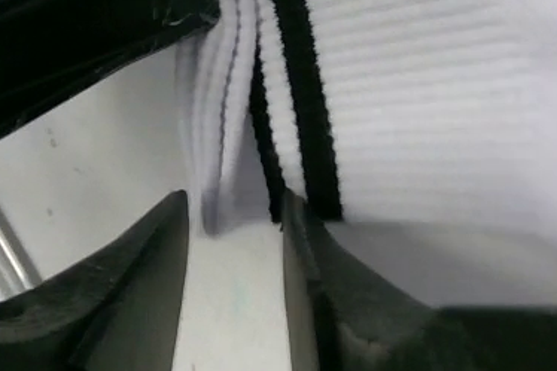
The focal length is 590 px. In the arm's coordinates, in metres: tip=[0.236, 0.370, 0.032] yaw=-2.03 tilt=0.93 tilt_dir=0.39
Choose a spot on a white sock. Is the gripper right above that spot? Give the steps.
White sock: at (472, 48)
Going straight down, the gripper lands at: (276, 190)
Gap right in the picture ≈ 0.050 m
Gap up in the picture ≈ 0.045 m
Picture right, in the arm's axes = (cos(yaw), sin(yaw)) = (cos(-2.03), sin(-2.03)) = (-0.443, -0.896)
Picture up, in the arm's axes = (-sin(yaw), cos(yaw)) = (0.896, -0.443)
Move = gap right × picture right + gap up × picture up = 0.050 × (-0.443, -0.896) + 0.045 × (0.896, -0.443) = (0.018, -0.065) m
Goal = tip + move = (0.236, 0.370) + (0.018, -0.065) = (0.254, 0.305) m
Length of the move = √(0.018² + (-0.065)²) = 0.067 m
Lined up (within 0.02 m)? 0.067 ≥ 0.02, so no
